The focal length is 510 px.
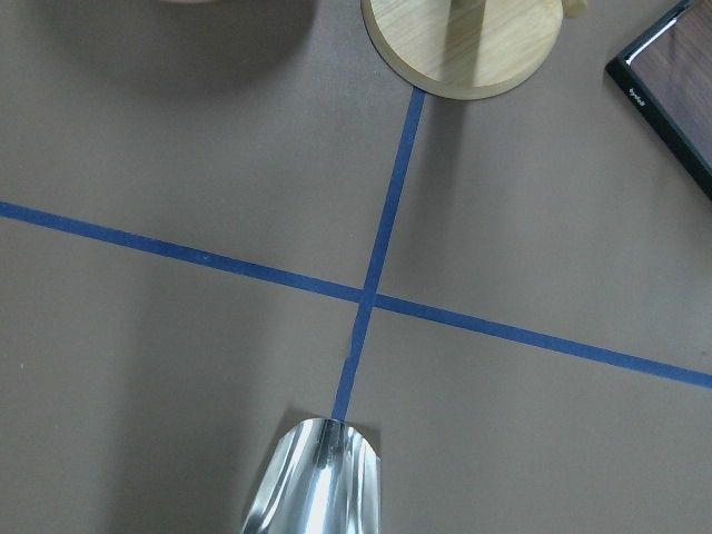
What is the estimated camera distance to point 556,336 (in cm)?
38.0

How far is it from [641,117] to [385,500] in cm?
34.3

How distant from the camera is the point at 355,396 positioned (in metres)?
0.37

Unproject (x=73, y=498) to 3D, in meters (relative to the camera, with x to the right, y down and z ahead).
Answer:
(-0.194, 0.160, 0.350)

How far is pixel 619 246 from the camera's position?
1.264 feet

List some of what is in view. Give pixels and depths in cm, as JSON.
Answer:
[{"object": "shiny metal scoop", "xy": [317, 478], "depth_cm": 34.4}]

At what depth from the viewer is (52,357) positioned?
0.35 meters

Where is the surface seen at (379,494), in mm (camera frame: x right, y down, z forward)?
(16, 159, 357)

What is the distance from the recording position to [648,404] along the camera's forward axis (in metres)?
0.38

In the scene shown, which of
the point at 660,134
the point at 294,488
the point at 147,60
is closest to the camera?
the point at 294,488

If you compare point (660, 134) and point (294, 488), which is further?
point (660, 134)

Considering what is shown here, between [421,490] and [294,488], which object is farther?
[421,490]

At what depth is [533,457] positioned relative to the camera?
1.231ft

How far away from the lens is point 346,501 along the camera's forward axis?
0.34m

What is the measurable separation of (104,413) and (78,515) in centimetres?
7.1

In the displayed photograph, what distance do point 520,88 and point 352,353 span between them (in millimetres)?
232

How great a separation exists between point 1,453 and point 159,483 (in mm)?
108

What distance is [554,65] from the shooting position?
38.6 cm
